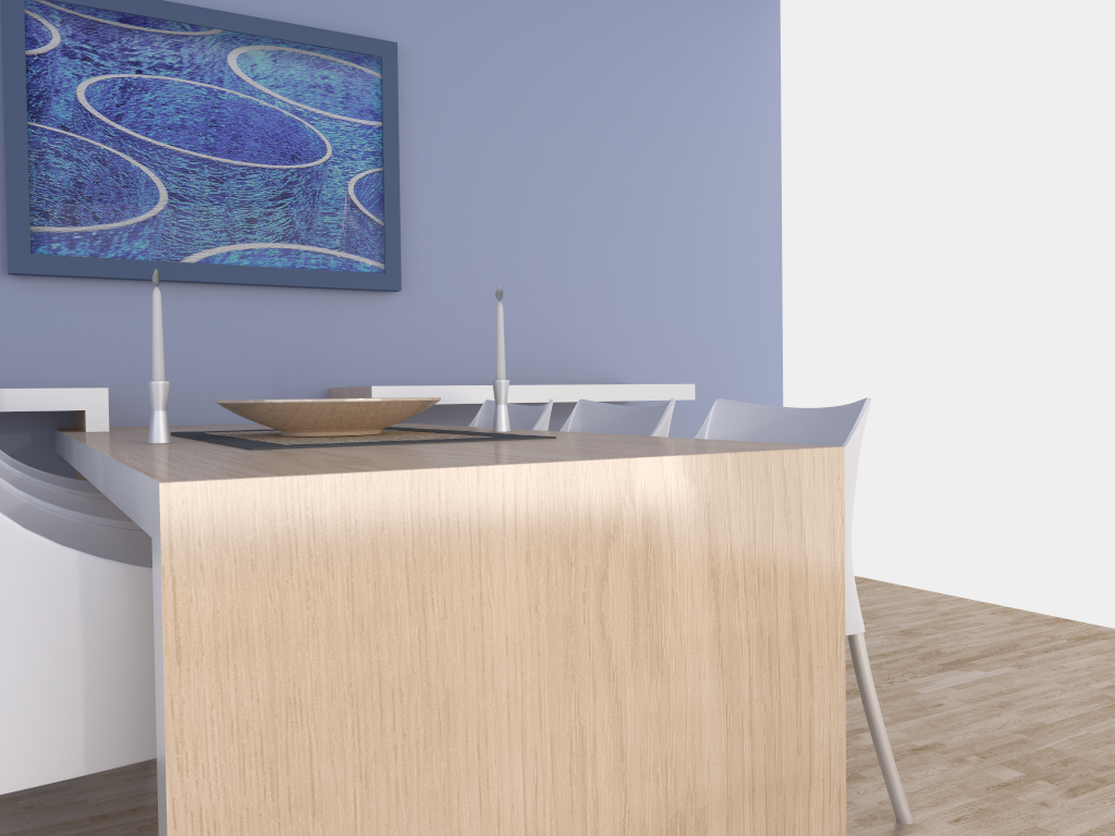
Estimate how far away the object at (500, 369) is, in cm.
229.9
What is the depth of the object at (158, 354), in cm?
192.0
